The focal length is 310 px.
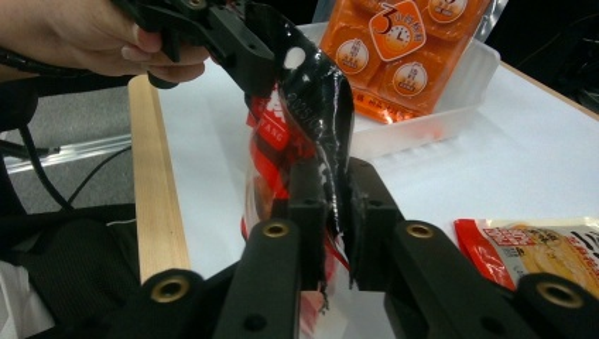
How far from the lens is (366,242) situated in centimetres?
7.5

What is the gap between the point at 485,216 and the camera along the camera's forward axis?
27.8 cm

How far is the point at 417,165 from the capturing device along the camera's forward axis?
321 millimetres

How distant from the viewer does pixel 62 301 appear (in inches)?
9.75

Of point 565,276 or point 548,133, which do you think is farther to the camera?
point 548,133

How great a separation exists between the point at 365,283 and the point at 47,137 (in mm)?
1650

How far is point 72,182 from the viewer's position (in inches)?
44.86

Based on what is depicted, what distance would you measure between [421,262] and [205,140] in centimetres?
31.6

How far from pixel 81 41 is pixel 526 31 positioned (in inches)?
62.72

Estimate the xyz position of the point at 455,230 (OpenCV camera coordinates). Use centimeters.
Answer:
(13.6, 5.4, 26.6)

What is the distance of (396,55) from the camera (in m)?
0.330

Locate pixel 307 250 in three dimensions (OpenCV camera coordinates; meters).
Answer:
(0.002, 0.019, 0.073)

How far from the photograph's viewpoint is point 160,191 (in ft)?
1.009

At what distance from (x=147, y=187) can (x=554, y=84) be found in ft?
5.778

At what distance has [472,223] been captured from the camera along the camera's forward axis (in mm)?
260

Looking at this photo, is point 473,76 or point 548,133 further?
point 548,133

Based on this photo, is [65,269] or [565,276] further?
[65,269]

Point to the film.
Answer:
[321,141]
